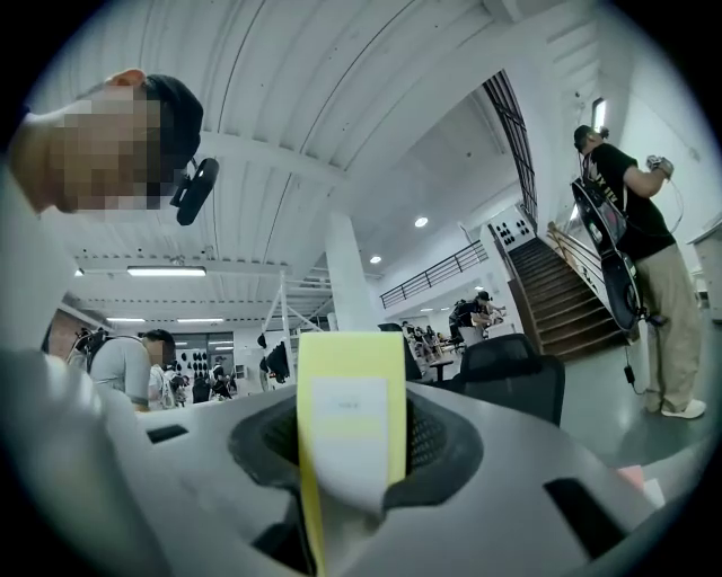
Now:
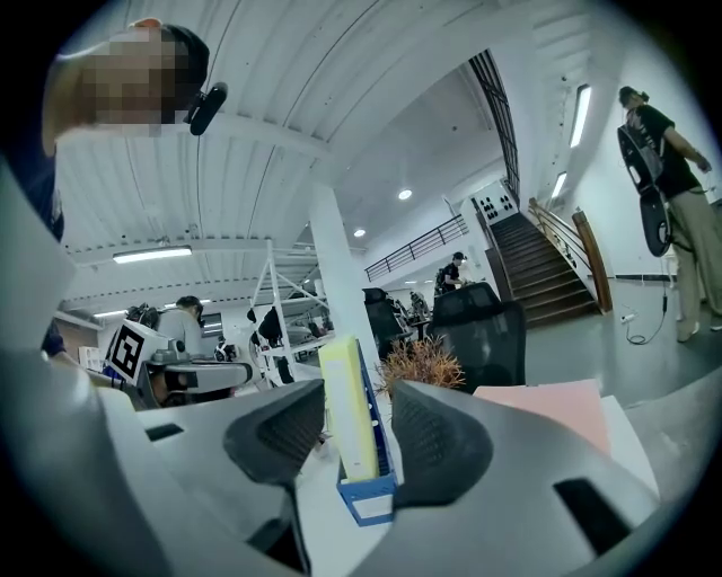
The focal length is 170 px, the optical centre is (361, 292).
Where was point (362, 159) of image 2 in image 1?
[379, 187]
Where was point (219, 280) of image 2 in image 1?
[233, 300]
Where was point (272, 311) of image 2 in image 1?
[280, 346]
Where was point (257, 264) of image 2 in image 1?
[271, 290]
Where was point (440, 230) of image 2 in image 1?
[457, 257]
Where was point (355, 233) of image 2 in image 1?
[371, 260]
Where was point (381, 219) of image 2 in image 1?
[397, 245]
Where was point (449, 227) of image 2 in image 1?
[466, 254]
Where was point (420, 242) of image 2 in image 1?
[436, 270]
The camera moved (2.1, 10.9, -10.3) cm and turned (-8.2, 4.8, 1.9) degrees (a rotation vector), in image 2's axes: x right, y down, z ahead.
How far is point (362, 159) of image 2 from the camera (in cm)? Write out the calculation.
Match in image 1: (379, 187)
Lens distortion: too large to triangulate
Depth ~ 415.3 cm
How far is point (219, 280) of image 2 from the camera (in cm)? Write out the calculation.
Match in image 1: (233, 300)
Lens distortion: too large to triangulate
Depth ~ 336.1 cm
